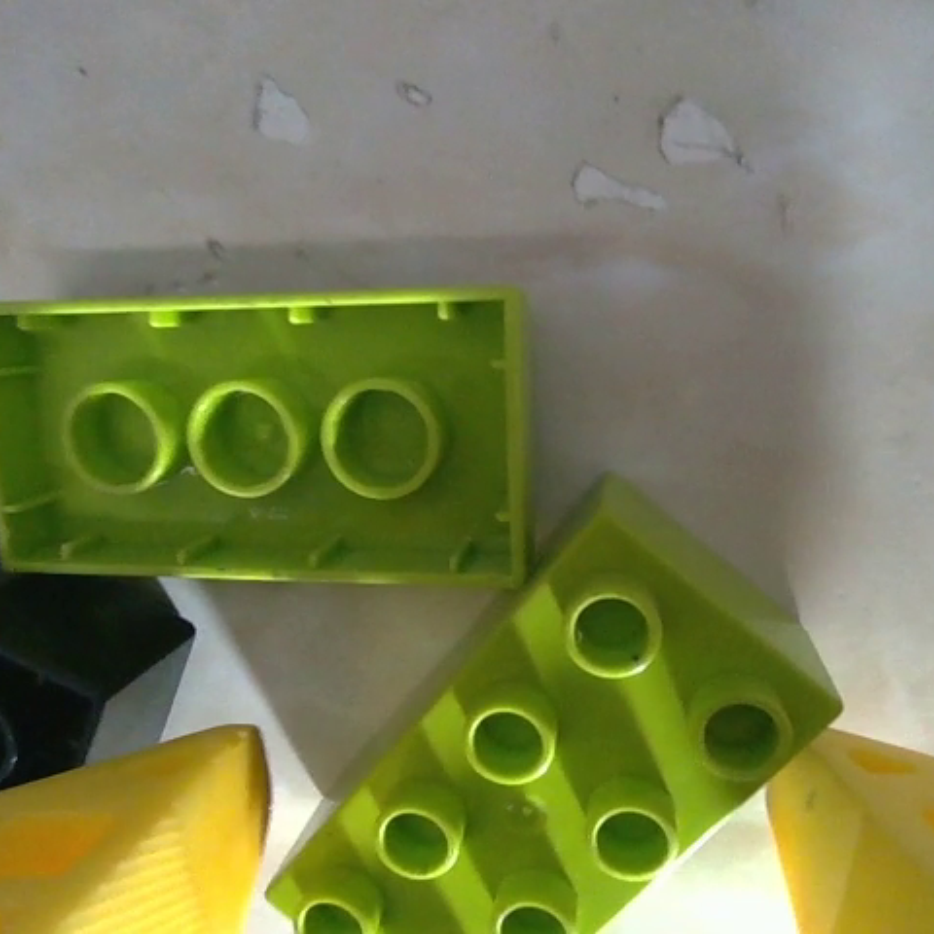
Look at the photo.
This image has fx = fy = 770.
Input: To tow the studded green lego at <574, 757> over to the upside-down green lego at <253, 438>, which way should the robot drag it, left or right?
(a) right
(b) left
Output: b
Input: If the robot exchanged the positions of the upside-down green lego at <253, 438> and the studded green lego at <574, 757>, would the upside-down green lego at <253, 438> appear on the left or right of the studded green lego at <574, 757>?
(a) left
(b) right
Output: b
